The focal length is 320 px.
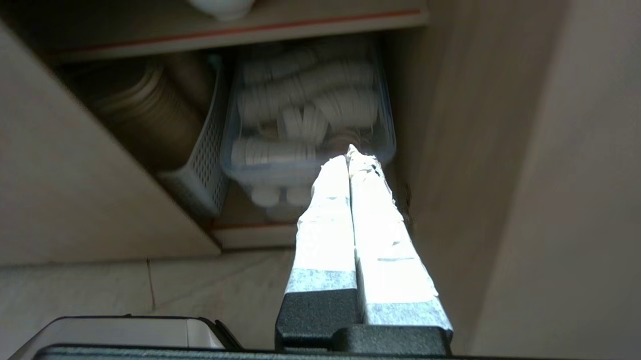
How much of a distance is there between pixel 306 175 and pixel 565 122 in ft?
1.335

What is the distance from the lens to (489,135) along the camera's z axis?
0.240 meters

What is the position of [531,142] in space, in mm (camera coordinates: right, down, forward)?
(125, -23, 190)

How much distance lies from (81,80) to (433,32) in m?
0.548

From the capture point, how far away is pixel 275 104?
2.088 feet

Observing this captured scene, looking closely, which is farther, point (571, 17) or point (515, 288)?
point (515, 288)

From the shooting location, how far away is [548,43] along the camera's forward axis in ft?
0.529

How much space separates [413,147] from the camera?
493 mm

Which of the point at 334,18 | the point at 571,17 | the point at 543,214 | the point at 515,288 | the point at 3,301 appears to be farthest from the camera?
the point at 3,301

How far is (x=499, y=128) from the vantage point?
22.5cm

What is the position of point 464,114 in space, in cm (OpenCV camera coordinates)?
(12.4, -5.8, 28.0)

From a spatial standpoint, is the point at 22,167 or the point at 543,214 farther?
the point at 22,167

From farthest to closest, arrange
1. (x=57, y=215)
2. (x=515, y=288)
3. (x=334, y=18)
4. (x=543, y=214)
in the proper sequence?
(x=57, y=215) → (x=334, y=18) → (x=515, y=288) → (x=543, y=214)

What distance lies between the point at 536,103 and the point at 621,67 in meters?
0.054

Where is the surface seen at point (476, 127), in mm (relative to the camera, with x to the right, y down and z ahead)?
(126, -44, 261)

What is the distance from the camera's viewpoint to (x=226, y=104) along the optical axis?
721mm

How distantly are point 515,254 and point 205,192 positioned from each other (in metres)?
0.570

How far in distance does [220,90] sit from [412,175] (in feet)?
1.486

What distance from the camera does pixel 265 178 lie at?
548 millimetres

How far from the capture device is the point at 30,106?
337 mm

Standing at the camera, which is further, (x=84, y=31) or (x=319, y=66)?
(x=319, y=66)

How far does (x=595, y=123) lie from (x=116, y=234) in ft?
2.349

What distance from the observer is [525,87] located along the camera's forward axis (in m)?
0.186
